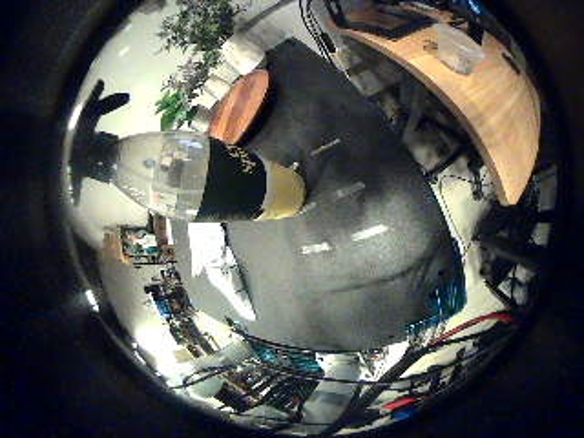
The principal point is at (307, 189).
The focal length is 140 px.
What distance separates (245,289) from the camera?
0.797 feet

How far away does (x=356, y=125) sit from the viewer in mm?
193

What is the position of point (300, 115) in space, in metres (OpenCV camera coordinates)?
(-0.022, -0.133, 0.242)

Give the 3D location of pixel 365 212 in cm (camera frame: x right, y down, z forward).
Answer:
(7.1, 3.5, 17.1)

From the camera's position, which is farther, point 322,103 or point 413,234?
point 322,103

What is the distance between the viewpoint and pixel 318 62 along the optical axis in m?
0.249

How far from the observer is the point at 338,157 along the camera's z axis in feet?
0.650

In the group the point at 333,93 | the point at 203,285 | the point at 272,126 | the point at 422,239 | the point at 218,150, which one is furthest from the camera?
the point at 203,285

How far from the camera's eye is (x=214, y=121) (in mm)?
344

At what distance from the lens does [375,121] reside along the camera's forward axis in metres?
0.181

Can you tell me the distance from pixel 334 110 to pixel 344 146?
7.2cm

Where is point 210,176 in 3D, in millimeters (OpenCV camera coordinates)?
(-69, -7, 79)

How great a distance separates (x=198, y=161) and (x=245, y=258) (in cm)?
25.8

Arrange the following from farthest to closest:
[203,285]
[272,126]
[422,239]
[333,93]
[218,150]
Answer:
[203,285] > [272,126] > [333,93] > [422,239] > [218,150]

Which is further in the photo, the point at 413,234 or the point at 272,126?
the point at 272,126

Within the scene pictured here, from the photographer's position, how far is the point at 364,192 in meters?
0.176

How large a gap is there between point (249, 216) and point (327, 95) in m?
0.237

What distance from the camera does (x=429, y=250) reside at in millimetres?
128

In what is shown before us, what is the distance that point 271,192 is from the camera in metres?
0.137

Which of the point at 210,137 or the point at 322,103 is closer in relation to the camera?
the point at 210,137

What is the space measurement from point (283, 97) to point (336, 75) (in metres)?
0.124

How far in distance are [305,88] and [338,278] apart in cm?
35.0

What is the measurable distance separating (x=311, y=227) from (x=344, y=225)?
50 mm
